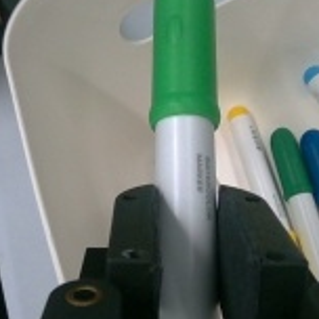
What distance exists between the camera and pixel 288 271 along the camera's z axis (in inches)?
2.62

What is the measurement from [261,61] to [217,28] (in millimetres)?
48

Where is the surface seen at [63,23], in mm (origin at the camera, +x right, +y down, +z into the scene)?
(-45, -63, 215)

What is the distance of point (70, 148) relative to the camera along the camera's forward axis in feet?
0.703

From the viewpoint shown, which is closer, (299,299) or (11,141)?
(299,299)

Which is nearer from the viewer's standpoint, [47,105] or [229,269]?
[229,269]

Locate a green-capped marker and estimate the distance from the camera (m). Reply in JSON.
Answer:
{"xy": [185, 93], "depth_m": 0.099}

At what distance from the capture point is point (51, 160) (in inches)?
7.14

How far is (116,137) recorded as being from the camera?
0.918 feet

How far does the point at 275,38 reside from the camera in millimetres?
281

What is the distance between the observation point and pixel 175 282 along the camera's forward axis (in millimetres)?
85

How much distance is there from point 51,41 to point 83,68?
28mm

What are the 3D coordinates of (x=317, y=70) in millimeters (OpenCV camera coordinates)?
(99, -56, 295)

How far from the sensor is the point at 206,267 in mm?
87

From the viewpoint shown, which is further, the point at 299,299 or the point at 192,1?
the point at 192,1

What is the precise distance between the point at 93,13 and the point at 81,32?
11mm

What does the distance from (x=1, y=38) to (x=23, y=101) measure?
0.418ft

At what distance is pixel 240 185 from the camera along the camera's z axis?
0.289 meters
